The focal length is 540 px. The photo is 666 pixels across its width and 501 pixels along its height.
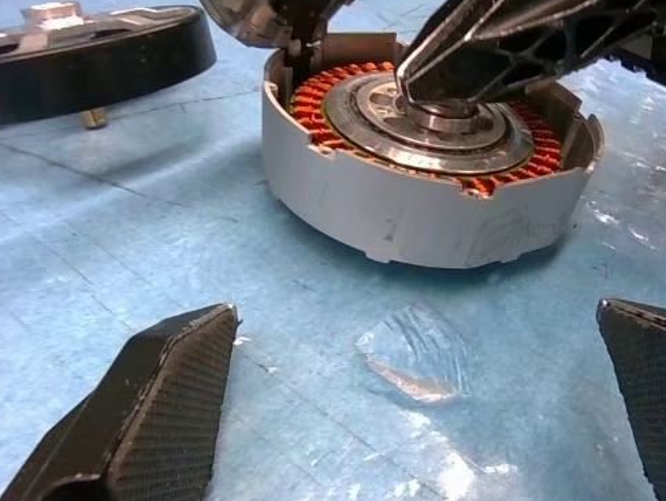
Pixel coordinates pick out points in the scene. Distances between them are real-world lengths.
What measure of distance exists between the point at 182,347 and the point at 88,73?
82mm

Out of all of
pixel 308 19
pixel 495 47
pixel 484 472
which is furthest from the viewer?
pixel 308 19

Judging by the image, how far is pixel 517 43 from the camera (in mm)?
118

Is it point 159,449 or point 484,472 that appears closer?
point 159,449

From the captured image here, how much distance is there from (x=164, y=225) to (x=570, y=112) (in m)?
0.12

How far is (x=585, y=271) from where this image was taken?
0.15m

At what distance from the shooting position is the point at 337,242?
0.14 m

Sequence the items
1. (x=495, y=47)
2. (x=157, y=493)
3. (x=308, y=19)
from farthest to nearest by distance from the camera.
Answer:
(x=308, y=19) → (x=495, y=47) → (x=157, y=493)

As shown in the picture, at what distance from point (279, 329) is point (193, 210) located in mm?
50

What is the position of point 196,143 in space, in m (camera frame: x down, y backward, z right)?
(-0.034, -0.178, -0.044)

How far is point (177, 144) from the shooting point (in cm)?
17.6

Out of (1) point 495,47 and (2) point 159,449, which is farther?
(1) point 495,47

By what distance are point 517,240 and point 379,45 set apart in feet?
0.28

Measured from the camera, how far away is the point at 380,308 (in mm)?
128

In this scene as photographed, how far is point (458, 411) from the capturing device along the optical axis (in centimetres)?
10.6

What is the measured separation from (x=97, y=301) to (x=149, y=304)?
0.035 ft

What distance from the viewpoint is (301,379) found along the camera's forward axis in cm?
10.9

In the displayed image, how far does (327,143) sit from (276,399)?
62 mm

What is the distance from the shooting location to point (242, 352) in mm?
112

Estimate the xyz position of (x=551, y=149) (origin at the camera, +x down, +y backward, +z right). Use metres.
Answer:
(-0.028, -0.146, 0.061)

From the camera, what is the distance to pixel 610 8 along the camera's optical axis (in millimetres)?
113

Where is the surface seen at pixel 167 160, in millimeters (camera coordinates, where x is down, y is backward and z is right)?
(-27, -168, -50)
